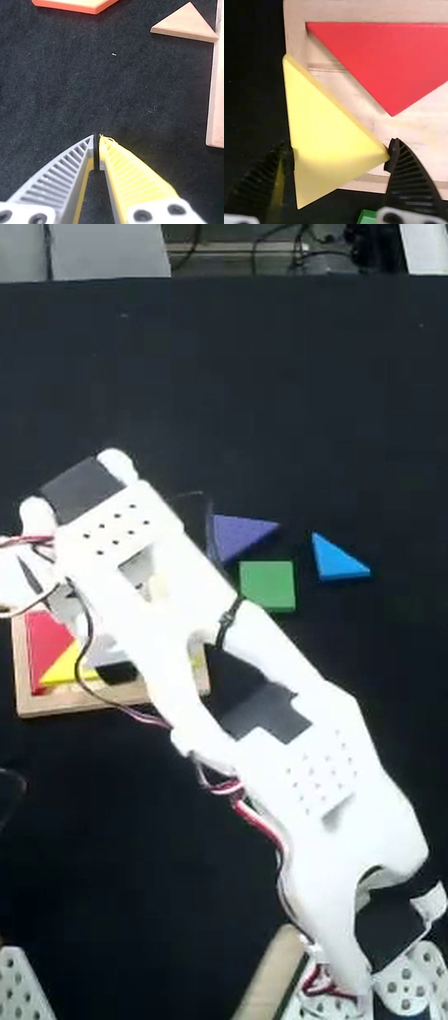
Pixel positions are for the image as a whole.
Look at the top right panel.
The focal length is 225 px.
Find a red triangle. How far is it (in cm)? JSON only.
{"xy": [397, 59], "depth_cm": 12.4}
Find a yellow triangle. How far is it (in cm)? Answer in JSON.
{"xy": [323, 144], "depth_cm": 11.5}
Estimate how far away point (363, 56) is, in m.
0.124
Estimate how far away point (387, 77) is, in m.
0.130
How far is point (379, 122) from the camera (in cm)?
15.0
